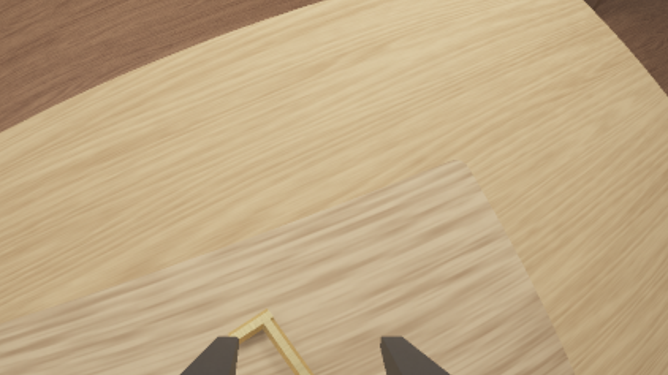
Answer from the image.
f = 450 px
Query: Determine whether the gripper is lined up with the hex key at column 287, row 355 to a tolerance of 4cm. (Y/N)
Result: N.
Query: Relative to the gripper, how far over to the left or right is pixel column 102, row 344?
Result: Something like 12.8cm to the left.
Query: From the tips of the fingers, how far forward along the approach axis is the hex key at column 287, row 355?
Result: 9.6cm forward.
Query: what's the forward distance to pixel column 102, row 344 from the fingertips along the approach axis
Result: Close to 10.1cm.
